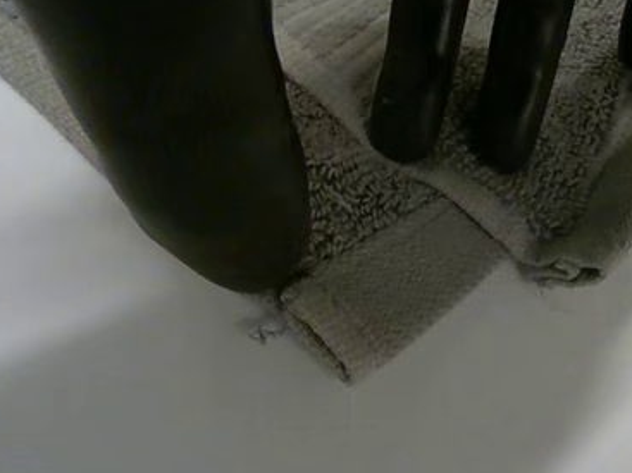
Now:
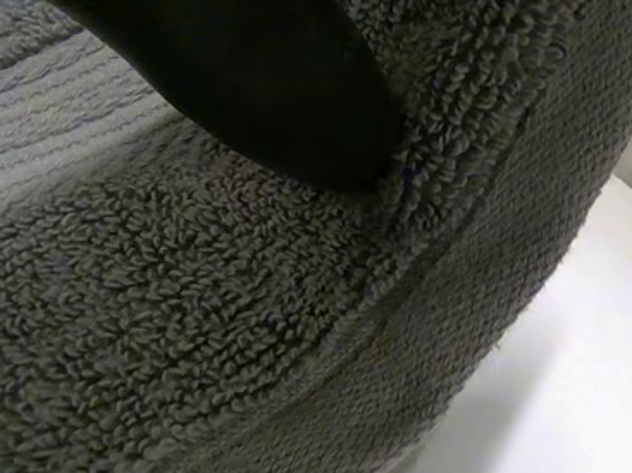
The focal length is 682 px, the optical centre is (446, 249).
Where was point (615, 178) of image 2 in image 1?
out of view
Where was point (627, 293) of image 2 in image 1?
out of view
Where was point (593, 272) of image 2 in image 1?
out of view
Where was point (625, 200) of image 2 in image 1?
out of view
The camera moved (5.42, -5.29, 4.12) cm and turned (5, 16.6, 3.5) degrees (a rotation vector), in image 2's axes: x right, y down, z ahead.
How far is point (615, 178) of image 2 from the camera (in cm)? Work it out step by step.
Match in image 1: out of view, so can't triangulate
Depth by eye ~ 59.0 cm
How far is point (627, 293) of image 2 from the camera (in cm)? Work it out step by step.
Match in image 1: out of view, so can't triangulate
Depth by eye ~ 45.1 cm
